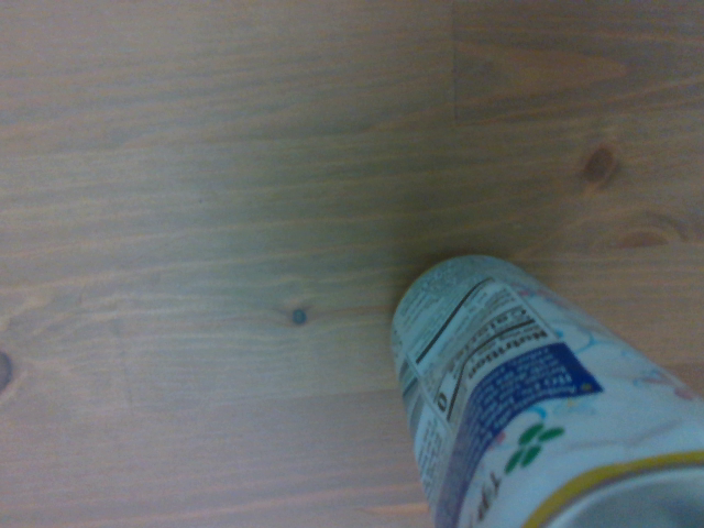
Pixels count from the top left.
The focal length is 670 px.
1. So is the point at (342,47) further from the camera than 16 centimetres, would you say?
Yes.
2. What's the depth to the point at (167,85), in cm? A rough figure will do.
~21 centimetres.
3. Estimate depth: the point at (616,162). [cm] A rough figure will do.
~22 centimetres.
